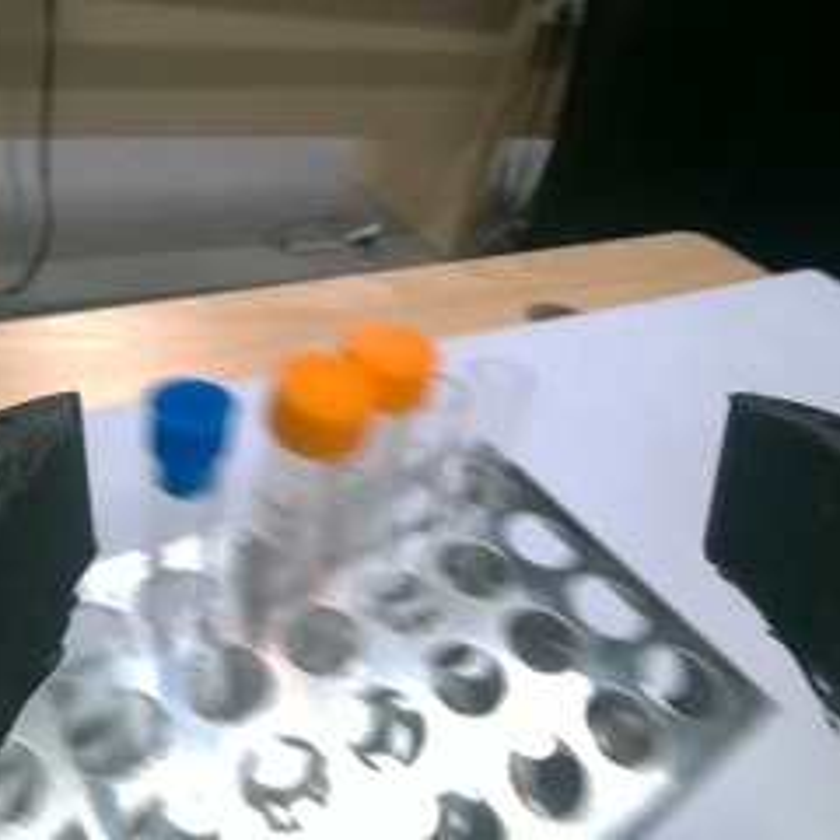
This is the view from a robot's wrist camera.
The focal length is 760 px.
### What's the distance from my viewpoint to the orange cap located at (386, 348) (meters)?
0.16

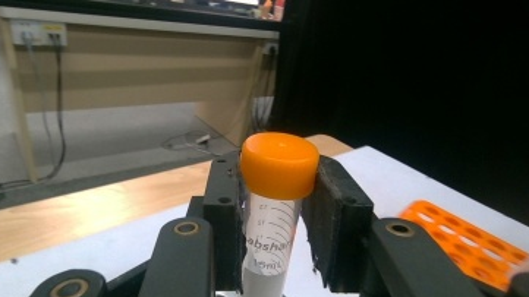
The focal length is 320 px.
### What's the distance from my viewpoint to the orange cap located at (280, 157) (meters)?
0.09

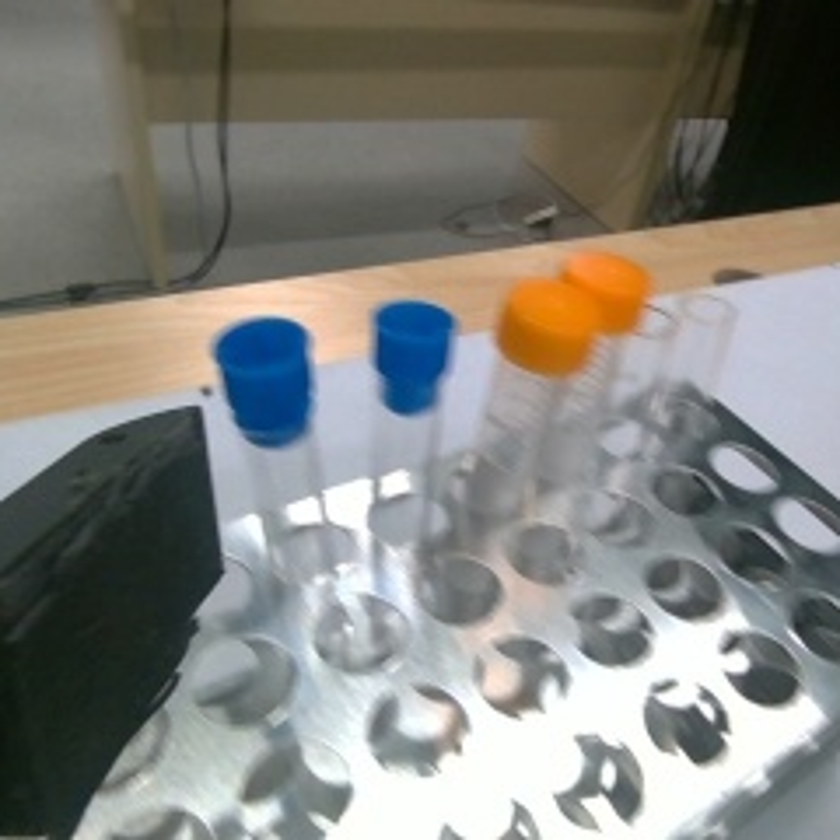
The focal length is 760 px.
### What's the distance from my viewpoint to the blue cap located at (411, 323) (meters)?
0.15

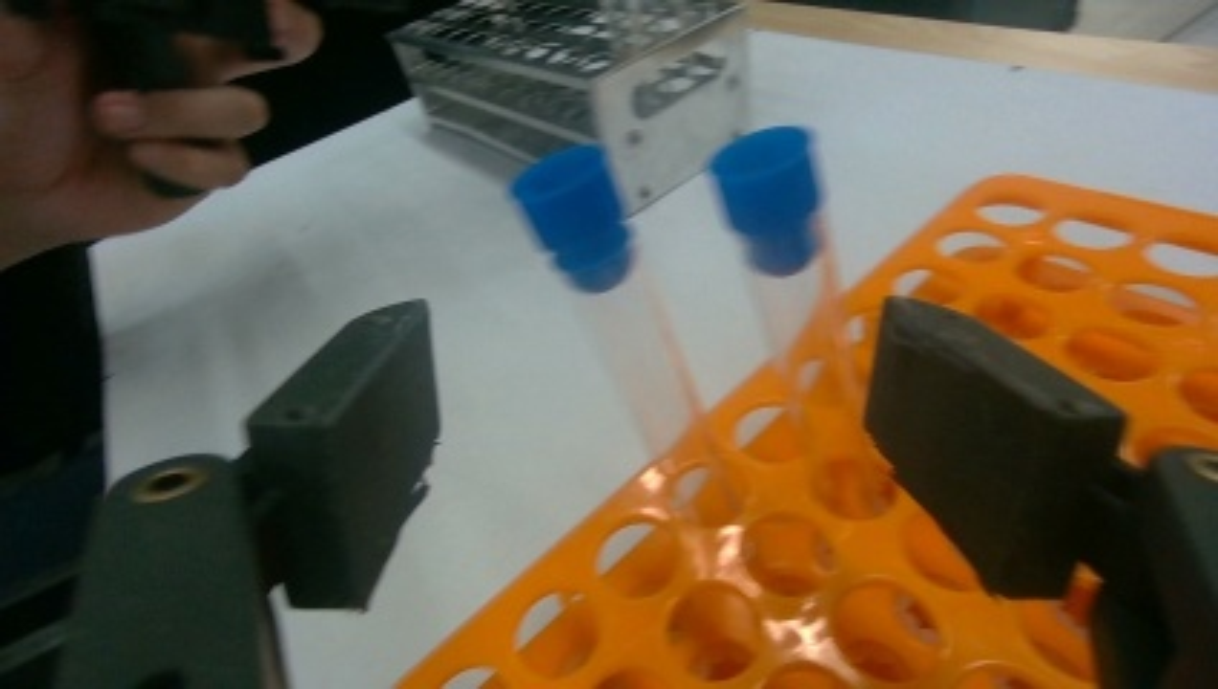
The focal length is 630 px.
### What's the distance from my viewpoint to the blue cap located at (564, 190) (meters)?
0.09

